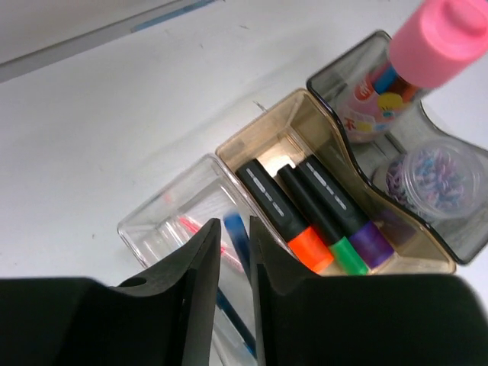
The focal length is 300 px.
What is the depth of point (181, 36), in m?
0.282
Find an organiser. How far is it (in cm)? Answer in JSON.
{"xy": [302, 126], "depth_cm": 24.2}
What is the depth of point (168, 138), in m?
0.265
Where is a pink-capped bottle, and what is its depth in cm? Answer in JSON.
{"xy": [443, 38], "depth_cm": 15.2}
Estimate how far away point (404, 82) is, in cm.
17.8
